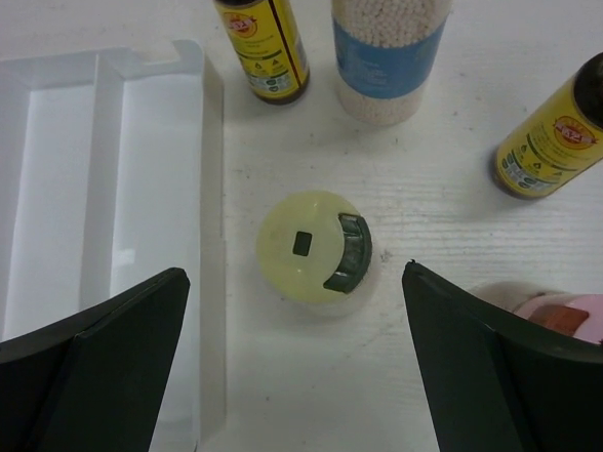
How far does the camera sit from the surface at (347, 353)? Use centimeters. 25.4 centimeters.
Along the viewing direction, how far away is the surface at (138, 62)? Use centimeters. 29.5 centimeters.
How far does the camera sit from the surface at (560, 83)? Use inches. 10.5 inches.
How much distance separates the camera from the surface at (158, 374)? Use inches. 4.9 inches.
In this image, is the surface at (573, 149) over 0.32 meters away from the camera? No.
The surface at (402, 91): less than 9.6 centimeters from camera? No.
